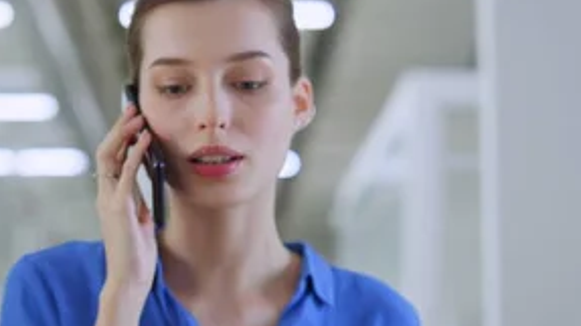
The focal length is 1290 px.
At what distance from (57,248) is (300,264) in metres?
0.25

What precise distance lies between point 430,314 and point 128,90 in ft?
12.2

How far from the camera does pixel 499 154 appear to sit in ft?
8.95

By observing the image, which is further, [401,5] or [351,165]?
[351,165]

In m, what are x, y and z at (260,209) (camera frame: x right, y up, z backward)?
(-0.03, -0.05, -1.27)

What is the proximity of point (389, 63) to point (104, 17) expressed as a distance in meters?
2.03

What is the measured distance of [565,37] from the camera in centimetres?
273

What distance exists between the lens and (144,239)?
114 centimetres

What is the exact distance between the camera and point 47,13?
266 inches

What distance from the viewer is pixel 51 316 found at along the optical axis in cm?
121

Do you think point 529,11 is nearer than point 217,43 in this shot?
No

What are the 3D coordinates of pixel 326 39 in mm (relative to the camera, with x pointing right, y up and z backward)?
(207, 706, -7397)

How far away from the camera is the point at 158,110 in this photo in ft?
4.02

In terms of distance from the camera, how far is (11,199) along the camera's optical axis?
6.34m

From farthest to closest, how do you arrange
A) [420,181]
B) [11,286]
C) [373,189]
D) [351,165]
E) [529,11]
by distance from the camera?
[351,165] > [373,189] > [420,181] > [529,11] > [11,286]

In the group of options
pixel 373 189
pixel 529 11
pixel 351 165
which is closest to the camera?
pixel 529 11

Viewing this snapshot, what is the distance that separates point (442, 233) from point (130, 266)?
3.95 metres

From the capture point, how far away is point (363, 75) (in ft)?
27.5

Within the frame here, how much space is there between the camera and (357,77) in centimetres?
846

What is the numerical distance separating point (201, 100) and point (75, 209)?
6.14m

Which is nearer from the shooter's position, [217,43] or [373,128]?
[217,43]

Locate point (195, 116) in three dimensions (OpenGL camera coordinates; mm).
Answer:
(-90, 44, -1214)

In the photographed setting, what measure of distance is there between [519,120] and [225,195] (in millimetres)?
1570
